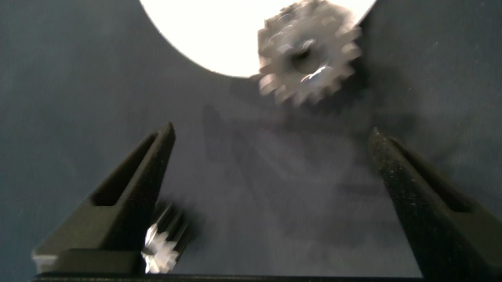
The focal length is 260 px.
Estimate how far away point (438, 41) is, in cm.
14.0
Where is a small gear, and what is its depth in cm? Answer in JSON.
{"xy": [307, 48], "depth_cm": 11.0}
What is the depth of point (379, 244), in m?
0.195
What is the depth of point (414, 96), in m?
0.152
